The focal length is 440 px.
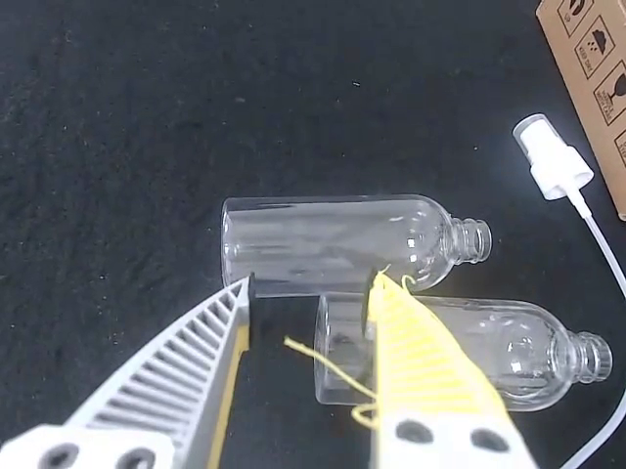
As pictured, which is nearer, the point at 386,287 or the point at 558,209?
the point at 386,287

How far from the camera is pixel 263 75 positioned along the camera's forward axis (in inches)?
10.48

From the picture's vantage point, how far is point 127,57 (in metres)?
0.269

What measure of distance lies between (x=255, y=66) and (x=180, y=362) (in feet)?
0.702

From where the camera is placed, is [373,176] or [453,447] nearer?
[453,447]

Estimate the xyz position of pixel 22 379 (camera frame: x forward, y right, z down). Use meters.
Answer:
(0.185, -0.117, 0.063)

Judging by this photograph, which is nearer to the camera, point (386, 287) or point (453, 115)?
point (386, 287)

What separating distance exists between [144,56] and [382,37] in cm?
14.9

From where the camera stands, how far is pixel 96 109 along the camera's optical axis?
0.250 m

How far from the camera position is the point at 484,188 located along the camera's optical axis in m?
0.236

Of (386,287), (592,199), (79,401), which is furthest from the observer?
(592,199)

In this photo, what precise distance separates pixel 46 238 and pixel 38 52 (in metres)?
0.130

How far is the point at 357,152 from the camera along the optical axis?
0.797 feet

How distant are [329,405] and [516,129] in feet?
0.599

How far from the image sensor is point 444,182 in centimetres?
23.6

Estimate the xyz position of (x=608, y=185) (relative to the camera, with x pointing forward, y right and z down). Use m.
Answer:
(0.237, 0.164, -0.024)

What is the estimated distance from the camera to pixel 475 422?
7.9cm

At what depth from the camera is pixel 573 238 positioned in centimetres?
22.4

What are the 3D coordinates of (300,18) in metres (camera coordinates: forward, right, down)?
(0.290, 0.000, -0.138)

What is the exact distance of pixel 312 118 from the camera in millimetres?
253

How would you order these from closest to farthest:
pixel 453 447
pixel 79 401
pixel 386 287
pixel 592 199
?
pixel 453 447 < pixel 386 287 < pixel 79 401 < pixel 592 199

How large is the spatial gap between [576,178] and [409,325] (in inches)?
6.44

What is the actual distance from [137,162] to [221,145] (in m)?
0.045
